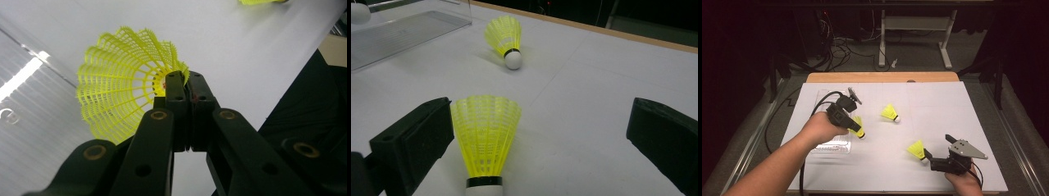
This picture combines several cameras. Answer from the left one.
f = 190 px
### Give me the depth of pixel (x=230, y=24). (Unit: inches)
10 inches

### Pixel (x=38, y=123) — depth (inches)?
8 inches

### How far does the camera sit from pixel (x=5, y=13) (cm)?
19 centimeters

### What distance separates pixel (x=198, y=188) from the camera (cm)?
25 centimeters

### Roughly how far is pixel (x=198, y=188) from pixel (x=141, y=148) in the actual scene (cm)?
22 centimeters

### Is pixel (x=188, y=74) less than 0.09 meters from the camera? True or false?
False

